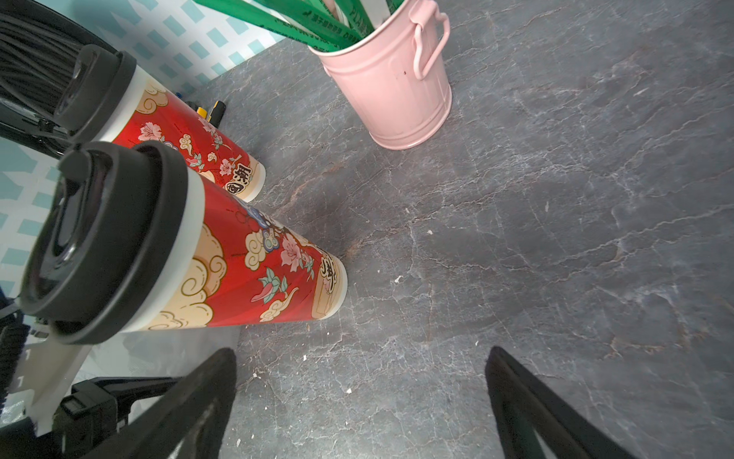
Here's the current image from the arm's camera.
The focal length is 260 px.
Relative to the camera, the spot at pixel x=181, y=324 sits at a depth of 12.4 centimeters.
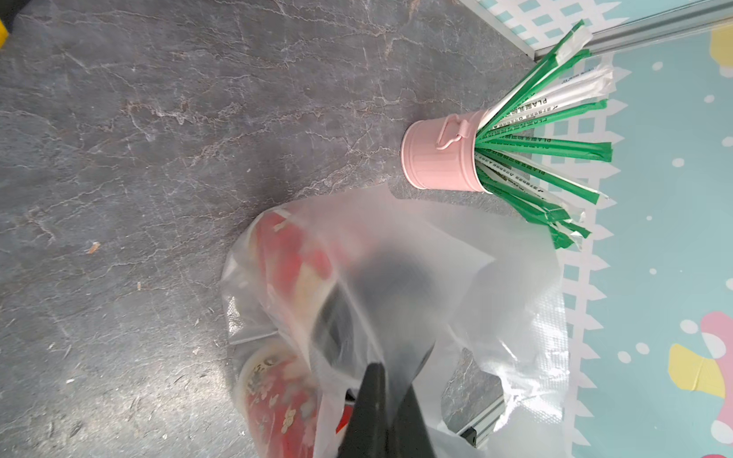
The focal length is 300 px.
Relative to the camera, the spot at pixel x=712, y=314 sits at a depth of 46.7 centimeters.
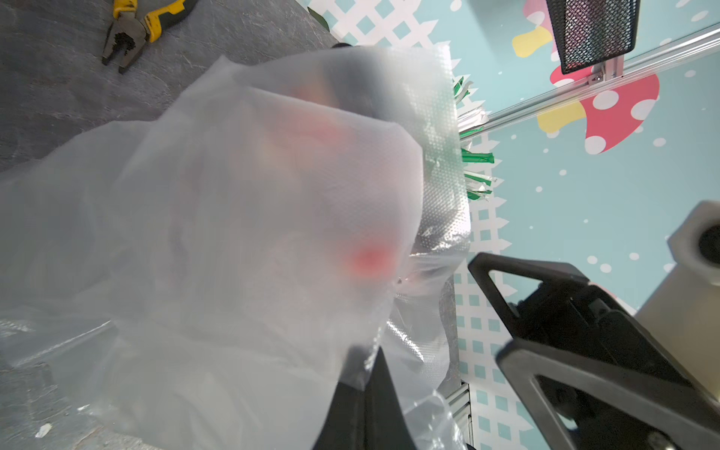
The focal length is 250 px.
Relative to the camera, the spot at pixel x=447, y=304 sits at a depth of 72.6 centimeters.
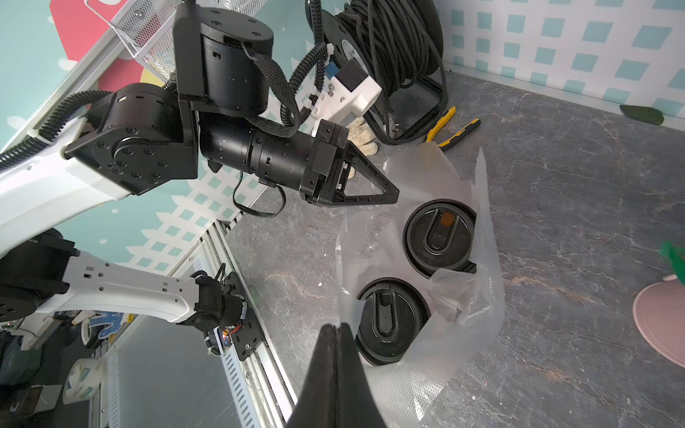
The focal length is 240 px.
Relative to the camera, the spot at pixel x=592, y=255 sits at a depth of 33.8 centimeters.
